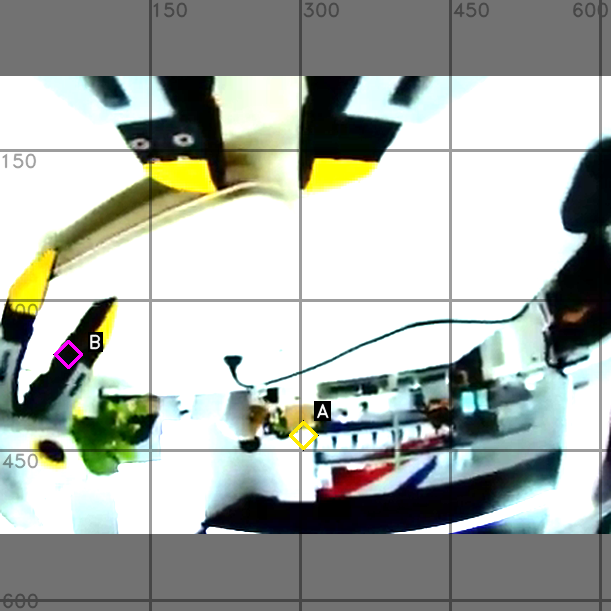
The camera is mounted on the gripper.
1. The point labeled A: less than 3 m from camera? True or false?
False.
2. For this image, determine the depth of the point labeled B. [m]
0.178
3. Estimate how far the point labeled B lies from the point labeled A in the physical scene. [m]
4.995
